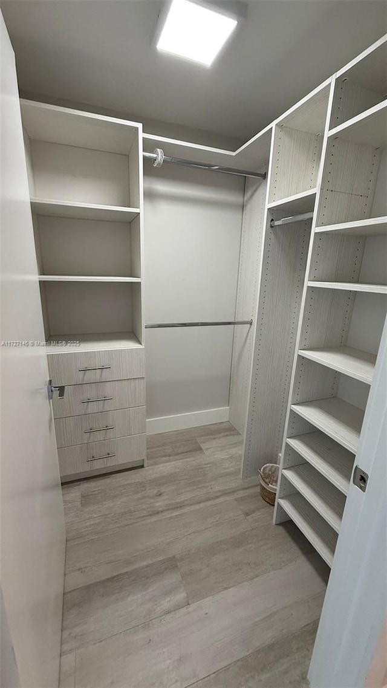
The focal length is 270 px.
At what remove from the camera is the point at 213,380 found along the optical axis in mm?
2633

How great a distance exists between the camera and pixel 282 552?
1486mm

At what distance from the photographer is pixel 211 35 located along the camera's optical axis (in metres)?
1.20

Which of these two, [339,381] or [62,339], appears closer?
[339,381]

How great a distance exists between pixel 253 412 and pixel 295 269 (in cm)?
100

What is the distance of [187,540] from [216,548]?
16 centimetres

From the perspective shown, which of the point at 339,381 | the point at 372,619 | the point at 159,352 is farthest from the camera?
the point at 159,352

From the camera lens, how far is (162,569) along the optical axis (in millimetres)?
1387

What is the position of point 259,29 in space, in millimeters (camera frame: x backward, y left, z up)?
(-1181, -283, 1356)

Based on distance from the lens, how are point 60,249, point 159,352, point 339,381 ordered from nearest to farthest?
point 339,381, point 60,249, point 159,352

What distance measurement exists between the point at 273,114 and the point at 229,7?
0.86 m

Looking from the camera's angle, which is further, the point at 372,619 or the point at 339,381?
the point at 339,381

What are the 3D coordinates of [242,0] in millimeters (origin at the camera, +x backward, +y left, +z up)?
(-1050, -189, 1317)

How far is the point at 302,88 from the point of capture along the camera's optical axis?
5.12ft

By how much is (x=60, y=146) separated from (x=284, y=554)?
110 inches

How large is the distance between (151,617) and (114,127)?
2.47 meters

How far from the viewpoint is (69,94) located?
1.65 metres

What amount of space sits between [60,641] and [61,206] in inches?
81.0

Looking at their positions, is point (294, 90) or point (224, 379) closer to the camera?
point (294, 90)

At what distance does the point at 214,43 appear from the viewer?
123 cm

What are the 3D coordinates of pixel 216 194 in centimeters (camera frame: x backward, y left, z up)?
(-220, -19, 120)

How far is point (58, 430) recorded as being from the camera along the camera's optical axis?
1771mm

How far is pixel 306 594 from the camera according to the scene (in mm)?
1300
